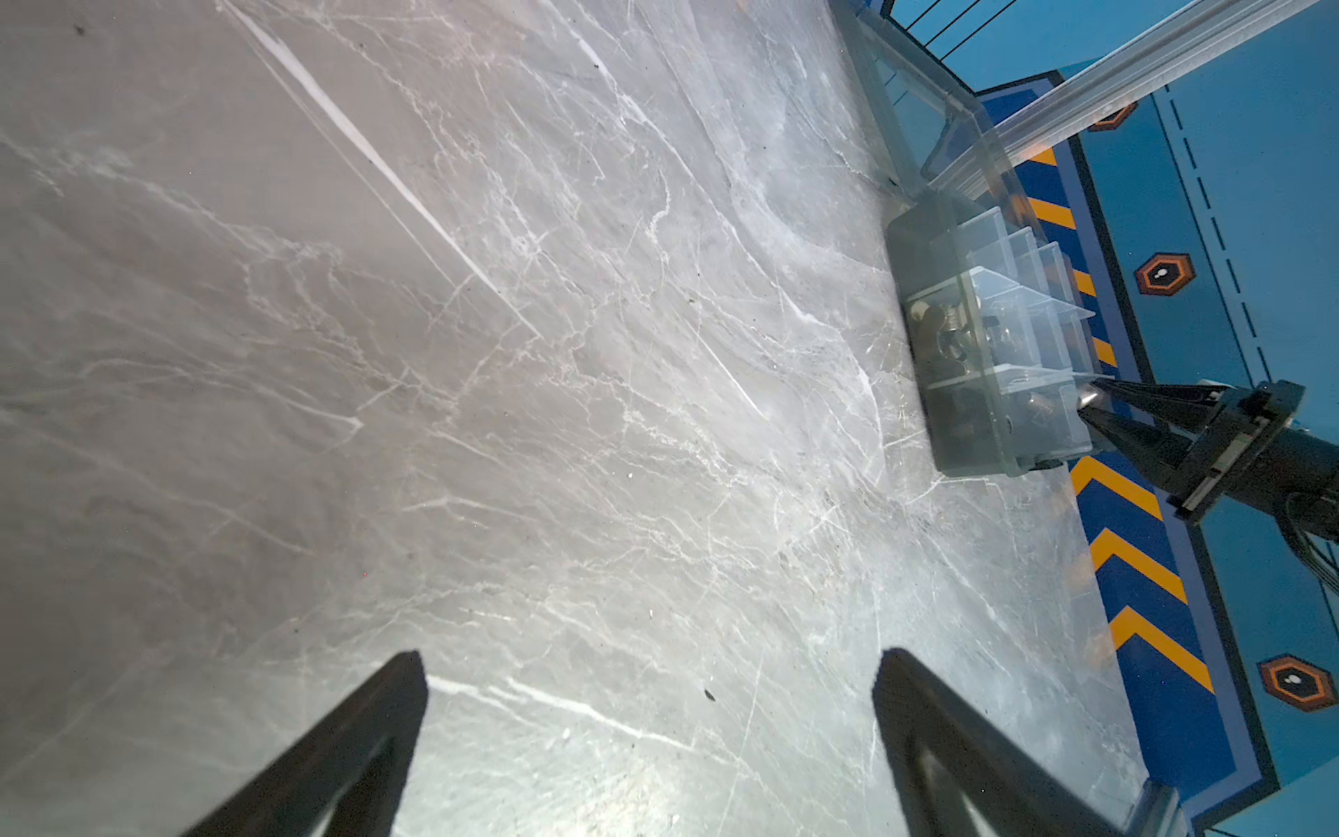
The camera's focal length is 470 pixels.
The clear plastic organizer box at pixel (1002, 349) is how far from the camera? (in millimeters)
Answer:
Approximately 327 millimetres.
